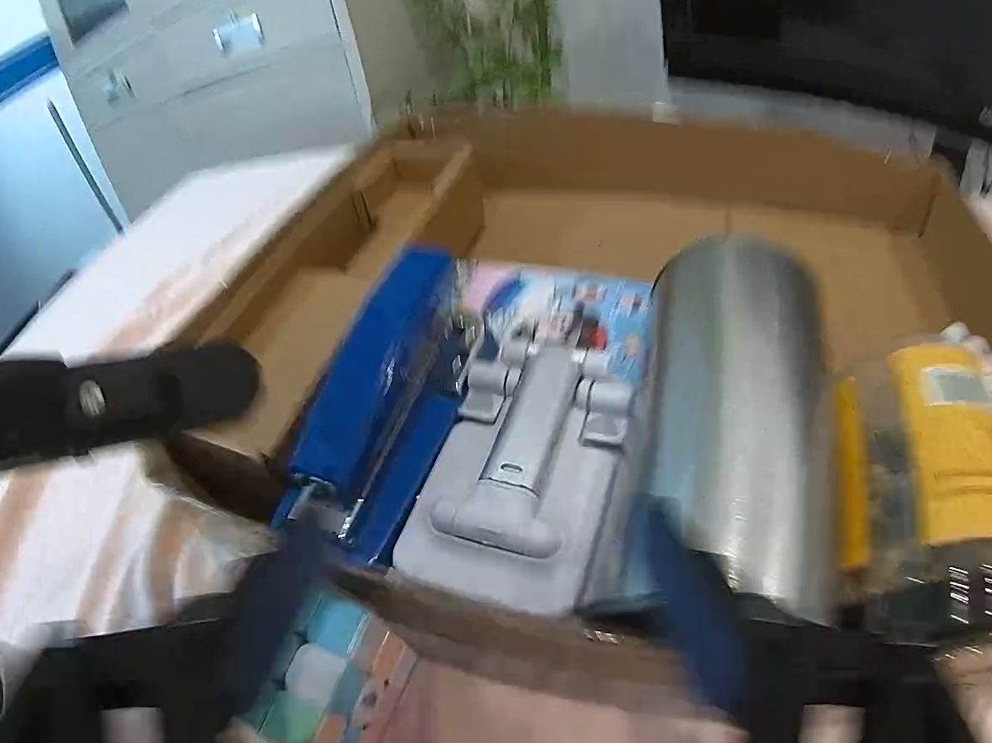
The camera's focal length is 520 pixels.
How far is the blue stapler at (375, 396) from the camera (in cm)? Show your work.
Physical size ≈ 5.7 cm
Edge pixels: (325, 374), (449, 430)
Size in the image = √((449 - 325)² + (430 - 374)²) = 136 px
Depth = focal length × physical size / size in the image = 520 × 5.7 / 136 = 21.8 cm
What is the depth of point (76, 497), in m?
0.286
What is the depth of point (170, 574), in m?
0.237
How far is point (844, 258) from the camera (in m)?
0.322
